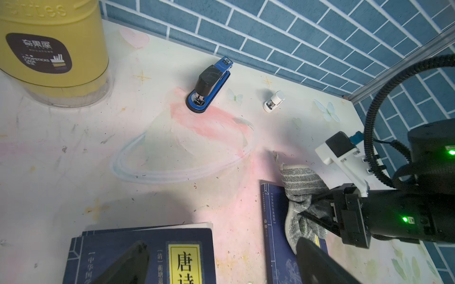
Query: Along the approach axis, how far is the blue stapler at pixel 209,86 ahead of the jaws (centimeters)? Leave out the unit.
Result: 22.1
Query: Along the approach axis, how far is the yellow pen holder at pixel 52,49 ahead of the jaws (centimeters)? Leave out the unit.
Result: 11.3
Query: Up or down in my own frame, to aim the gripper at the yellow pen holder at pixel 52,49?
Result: up
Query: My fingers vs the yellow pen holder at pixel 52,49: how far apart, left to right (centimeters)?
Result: left by 16.0
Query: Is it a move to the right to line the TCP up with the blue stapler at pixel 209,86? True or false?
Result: false
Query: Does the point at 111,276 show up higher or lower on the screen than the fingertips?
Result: lower
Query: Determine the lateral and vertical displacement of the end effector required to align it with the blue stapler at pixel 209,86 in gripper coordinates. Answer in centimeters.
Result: left by 2.2, up by 5.9
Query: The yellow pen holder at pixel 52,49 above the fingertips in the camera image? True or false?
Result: true
